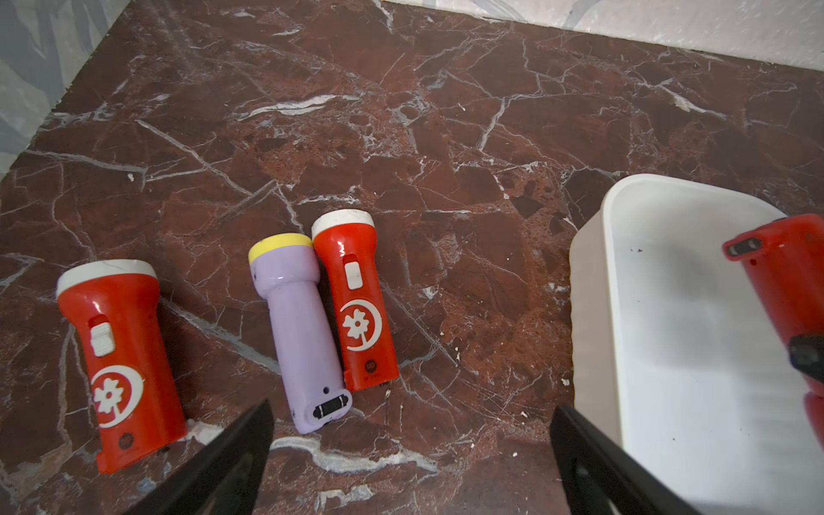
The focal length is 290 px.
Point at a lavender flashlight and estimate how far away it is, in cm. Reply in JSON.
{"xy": [281, 256], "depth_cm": 19.6}
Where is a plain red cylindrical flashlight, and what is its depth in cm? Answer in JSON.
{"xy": [344, 237], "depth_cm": 20.5}
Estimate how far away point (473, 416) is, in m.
0.211
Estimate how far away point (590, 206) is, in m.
0.288
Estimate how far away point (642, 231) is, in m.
0.268
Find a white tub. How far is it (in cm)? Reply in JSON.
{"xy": [691, 389], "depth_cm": 23.1}
